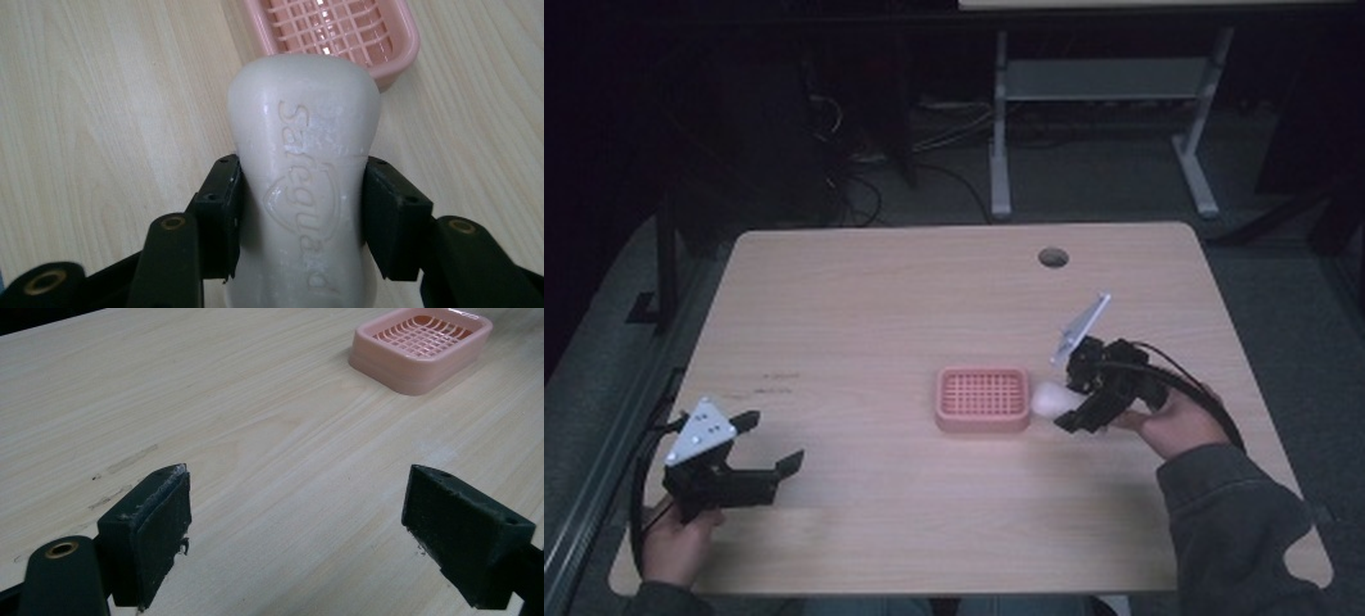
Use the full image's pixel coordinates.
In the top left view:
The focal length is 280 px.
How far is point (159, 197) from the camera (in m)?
0.18
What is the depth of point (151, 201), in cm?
17.6
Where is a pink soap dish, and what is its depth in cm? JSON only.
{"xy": [346, 29], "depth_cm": 17.2}
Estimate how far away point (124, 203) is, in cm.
17.6
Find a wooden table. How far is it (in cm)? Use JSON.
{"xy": [97, 97], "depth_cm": 18.3}
